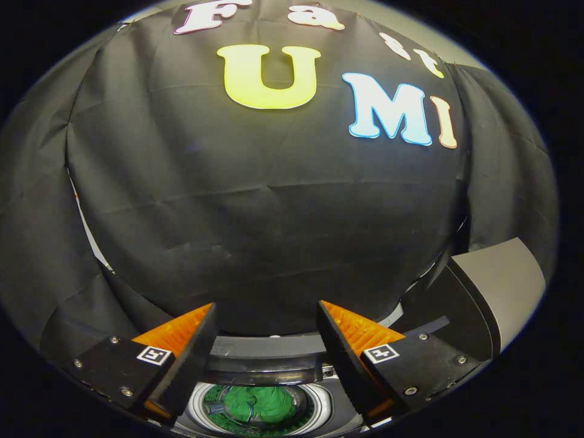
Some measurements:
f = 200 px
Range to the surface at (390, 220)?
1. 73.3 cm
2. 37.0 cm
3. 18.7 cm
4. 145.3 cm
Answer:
1
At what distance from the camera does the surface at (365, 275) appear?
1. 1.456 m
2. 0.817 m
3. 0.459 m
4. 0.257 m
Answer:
2
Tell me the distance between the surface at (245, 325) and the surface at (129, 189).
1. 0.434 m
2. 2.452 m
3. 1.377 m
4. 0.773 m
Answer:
4
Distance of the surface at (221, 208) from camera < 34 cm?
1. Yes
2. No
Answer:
2
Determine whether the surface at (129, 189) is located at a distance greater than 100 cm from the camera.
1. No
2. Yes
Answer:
1
